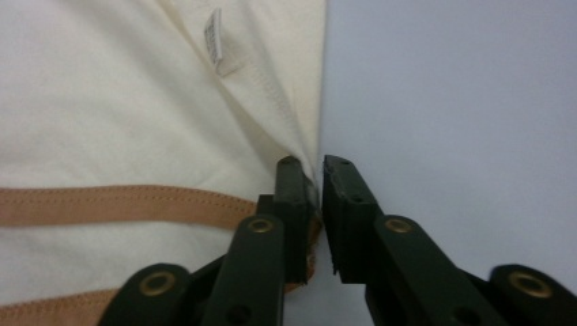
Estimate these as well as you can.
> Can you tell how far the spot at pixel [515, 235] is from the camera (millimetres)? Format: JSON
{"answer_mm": 126}
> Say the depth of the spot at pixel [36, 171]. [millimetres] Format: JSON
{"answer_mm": 97}
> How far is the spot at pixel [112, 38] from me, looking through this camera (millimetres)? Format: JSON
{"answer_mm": 109}
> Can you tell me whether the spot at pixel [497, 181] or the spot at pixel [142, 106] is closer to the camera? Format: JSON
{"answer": "spot at pixel [142, 106]"}
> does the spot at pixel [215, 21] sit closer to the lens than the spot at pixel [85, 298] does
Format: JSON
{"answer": false}
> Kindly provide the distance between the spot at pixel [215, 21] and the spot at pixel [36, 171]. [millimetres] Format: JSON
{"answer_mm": 82}
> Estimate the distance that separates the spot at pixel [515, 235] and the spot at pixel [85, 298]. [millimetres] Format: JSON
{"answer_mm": 164}
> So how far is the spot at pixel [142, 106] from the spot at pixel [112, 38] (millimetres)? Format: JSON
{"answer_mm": 29}
